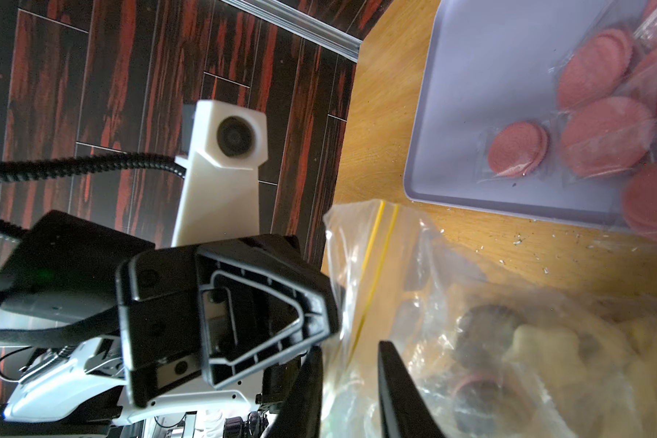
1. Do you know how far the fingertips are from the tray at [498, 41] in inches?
12.2 inches
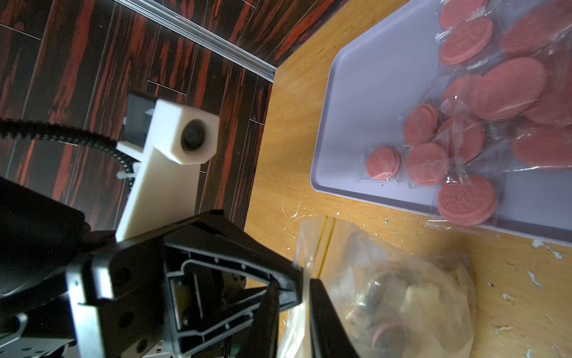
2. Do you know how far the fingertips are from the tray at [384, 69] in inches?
13.1 inches
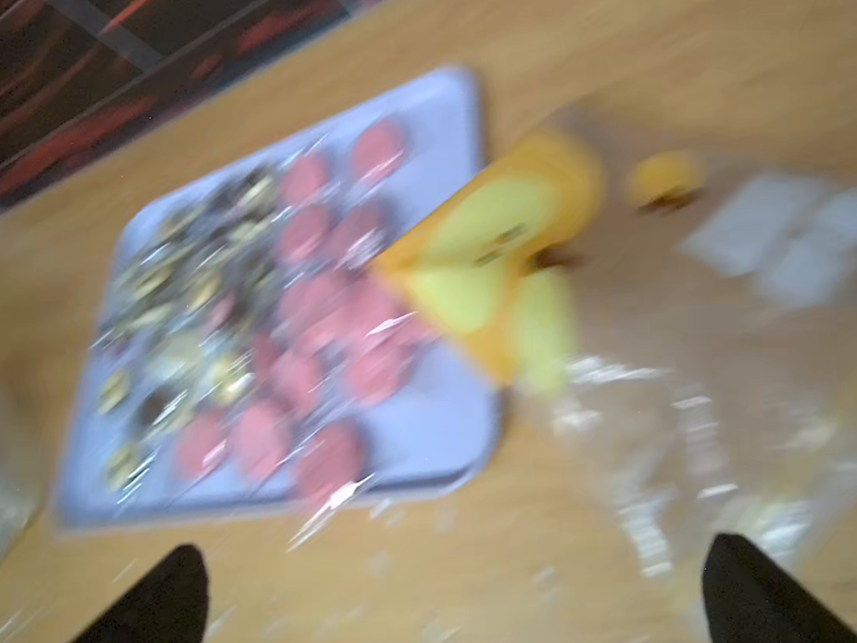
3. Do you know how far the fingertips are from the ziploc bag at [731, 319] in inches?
5.6 inches
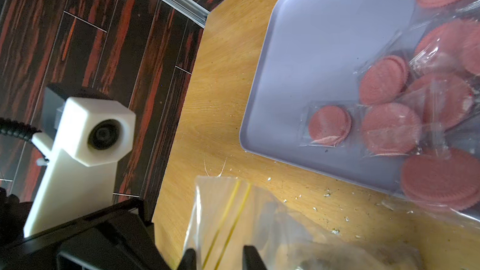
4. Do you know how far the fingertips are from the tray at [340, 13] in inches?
12.4 inches
